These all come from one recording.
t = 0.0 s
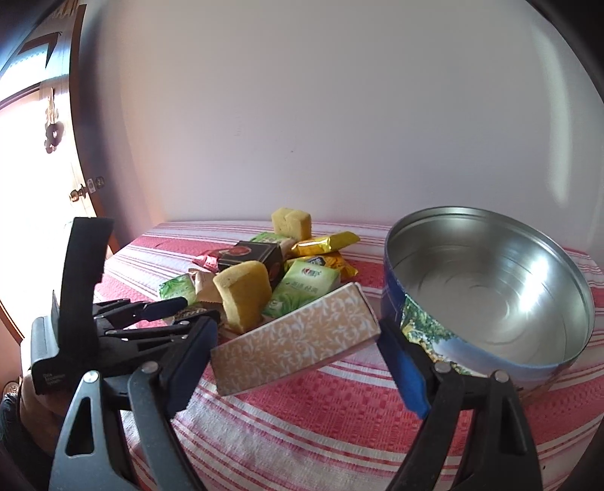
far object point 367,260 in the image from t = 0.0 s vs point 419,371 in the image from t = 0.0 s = point 367,260 in the image from t = 0.0 s
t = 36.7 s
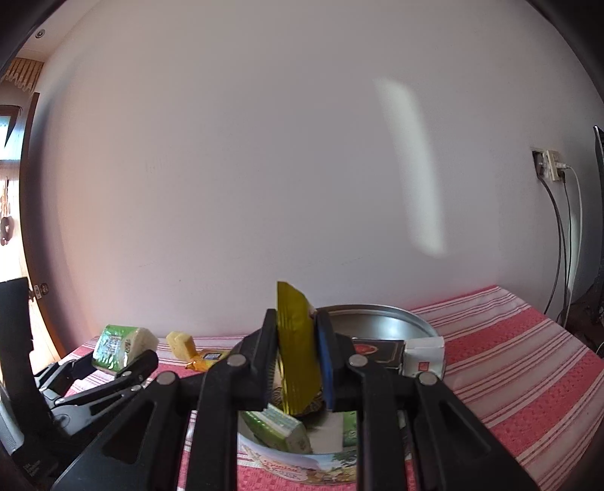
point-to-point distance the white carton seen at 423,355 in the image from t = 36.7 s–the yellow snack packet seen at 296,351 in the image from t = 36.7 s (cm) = 15.8
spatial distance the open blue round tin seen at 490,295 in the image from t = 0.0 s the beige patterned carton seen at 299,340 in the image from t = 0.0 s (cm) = 25.6
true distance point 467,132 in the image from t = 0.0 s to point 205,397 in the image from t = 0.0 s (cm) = 47.8
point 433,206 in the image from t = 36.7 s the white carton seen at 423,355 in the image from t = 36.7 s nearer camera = white carton seen at 423,355 in the image from t = 36.7 s
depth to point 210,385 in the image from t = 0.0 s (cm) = 17.6
